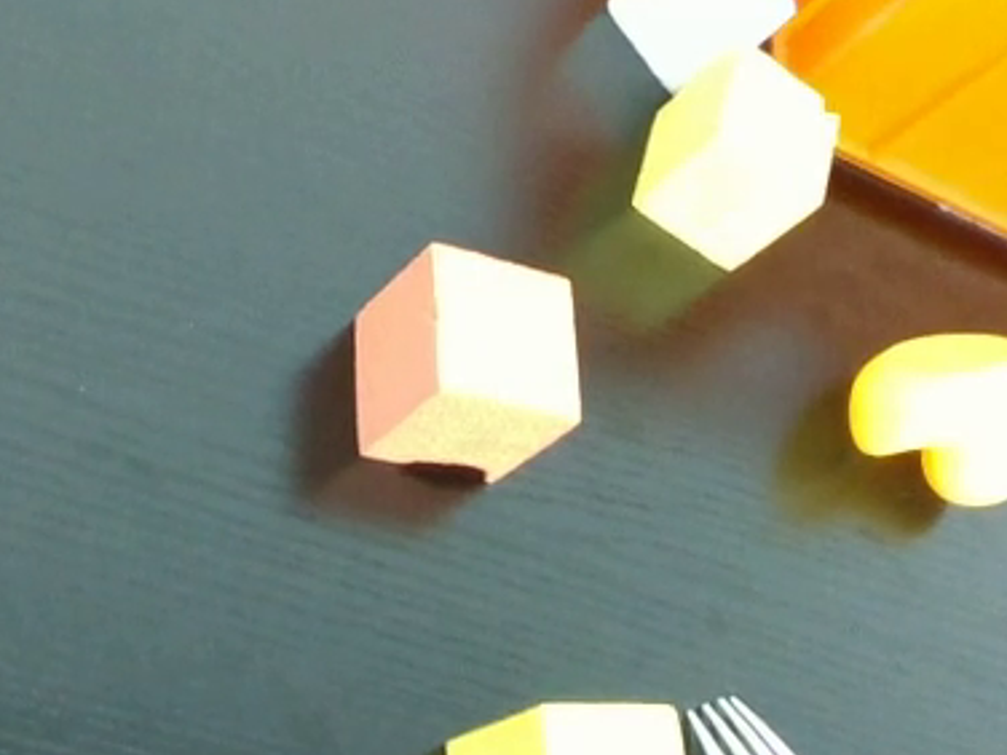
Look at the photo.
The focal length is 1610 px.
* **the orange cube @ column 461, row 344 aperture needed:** 5.0cm
